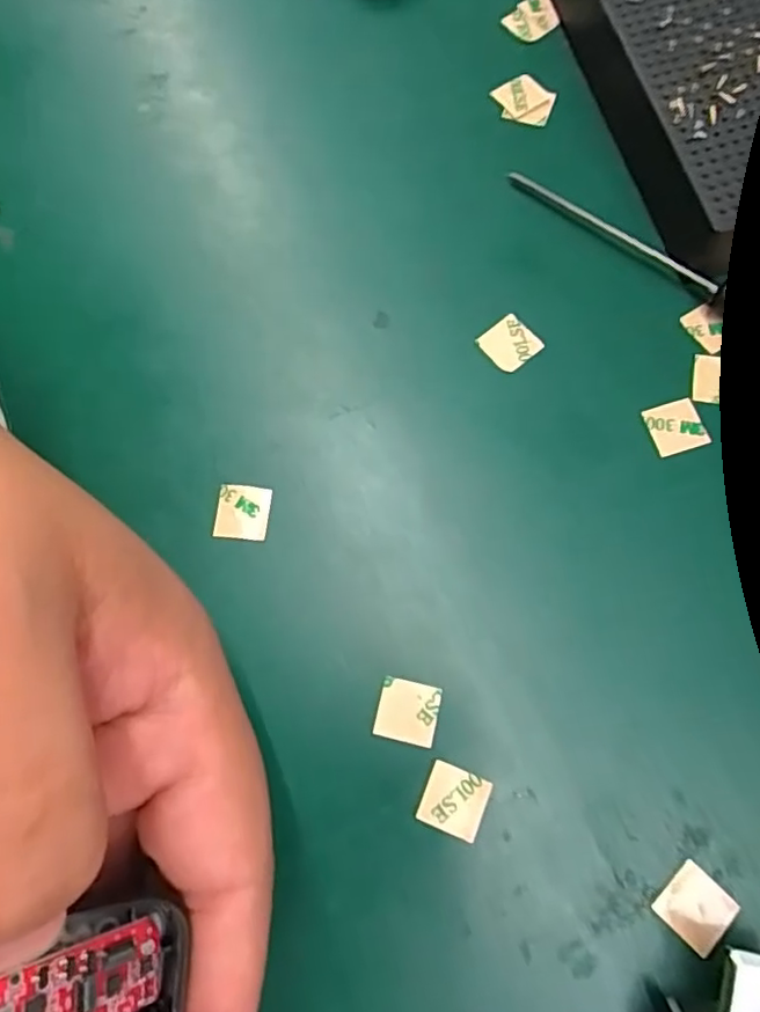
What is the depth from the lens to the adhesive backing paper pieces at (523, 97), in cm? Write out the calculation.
Edges: (489, 96), (557, 96)
True size across the line of sight ≈ 2.3 cm
Size in pixels = 557 - 489 = 68 px
Focal length ≈ 690 px
Depth = focal length · true size / size in pixels = 690 · 2.3 / 68 = 23.3 cm
